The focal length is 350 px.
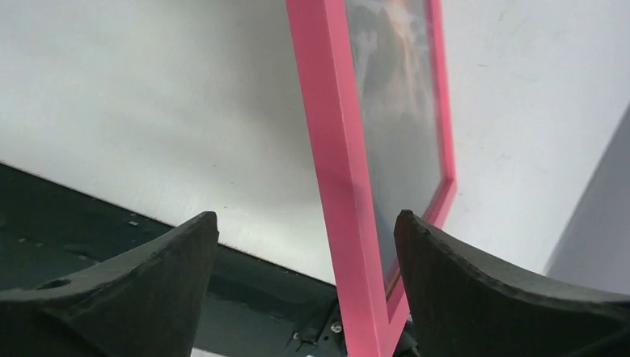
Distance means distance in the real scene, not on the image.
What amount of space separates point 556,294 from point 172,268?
0.092 metres

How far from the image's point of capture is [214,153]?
38.5 cm

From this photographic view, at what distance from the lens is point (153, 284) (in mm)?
86

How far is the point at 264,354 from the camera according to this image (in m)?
0.452

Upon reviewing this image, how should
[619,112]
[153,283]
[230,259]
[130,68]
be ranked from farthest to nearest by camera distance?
[619,112], [230,259], [130,68], [153,283]

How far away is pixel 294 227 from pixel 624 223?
20.96 inches

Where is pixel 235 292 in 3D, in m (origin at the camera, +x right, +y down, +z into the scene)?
(-0.099, 0.139, 0.423)

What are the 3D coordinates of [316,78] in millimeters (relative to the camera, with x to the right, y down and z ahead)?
(0, -45, 153)

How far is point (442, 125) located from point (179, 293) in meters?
0.398

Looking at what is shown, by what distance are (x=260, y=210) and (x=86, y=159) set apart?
190 mm

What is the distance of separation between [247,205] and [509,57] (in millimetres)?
399

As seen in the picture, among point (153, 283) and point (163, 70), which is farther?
point (163, 70)

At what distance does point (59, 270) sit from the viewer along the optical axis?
0.357 m

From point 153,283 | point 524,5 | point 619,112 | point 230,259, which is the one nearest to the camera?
point 153,283

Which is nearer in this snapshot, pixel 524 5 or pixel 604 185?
pixel 524 5

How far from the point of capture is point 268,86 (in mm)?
390

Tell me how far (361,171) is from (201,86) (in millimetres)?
263

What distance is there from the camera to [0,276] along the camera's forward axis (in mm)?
340

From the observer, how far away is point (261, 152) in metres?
0.402

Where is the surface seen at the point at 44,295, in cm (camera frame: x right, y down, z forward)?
(-4.8, 2.1, 6.0)

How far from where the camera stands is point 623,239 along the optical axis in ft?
1.821

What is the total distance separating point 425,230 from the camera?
0.117 meters

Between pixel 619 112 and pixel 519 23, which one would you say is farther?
pixel 619 112
